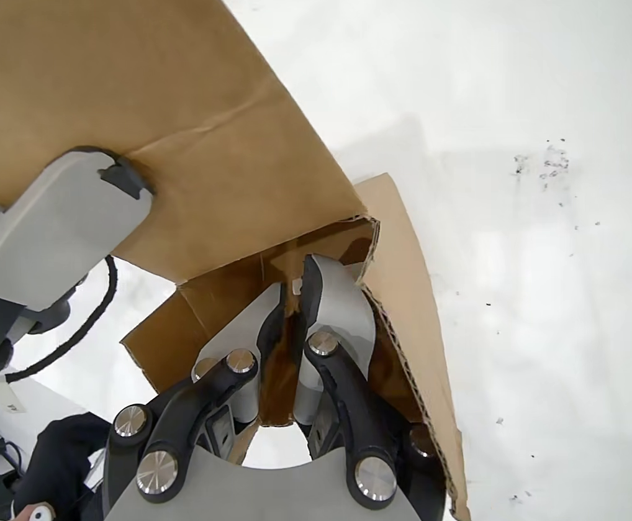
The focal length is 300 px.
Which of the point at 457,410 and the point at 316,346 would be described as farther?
the point at 457,410

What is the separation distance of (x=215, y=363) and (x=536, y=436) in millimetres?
190

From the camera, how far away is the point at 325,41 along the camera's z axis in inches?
6.90

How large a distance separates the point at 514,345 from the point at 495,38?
157 millimetres

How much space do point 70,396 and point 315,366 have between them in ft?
1.234

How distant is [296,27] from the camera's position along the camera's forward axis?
0.178 m

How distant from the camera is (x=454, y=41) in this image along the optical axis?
159 millimetres

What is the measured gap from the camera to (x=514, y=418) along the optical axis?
17.5 cm

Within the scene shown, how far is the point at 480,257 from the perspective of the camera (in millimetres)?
170

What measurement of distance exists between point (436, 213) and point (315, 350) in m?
0.121

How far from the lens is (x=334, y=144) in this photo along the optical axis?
0.598 ft

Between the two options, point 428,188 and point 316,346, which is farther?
point 428,188

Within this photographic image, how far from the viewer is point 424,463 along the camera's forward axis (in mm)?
72

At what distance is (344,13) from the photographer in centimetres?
17.0

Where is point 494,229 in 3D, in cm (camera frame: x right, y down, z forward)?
(9.1, -1.5, 16.6)

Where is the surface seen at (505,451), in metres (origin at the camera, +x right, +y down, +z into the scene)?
(0.111, 0.113, 0.178)
